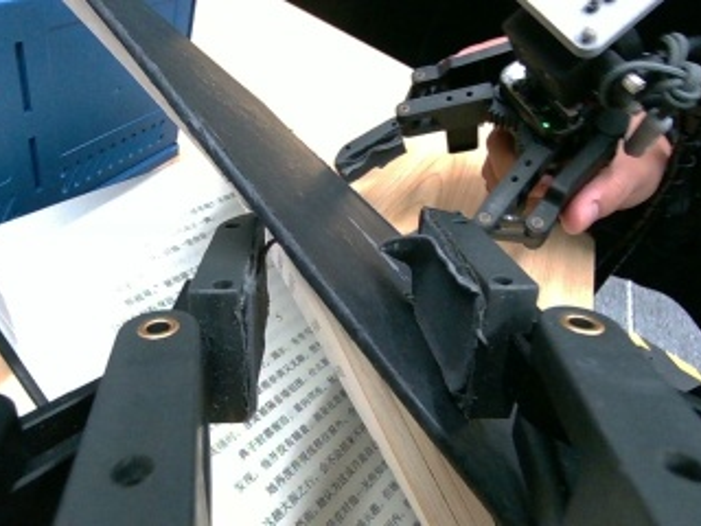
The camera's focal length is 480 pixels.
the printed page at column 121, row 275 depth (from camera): 191mm
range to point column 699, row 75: 186mm
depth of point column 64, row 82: 161mm
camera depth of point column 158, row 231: 213mm
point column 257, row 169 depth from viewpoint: 103mm
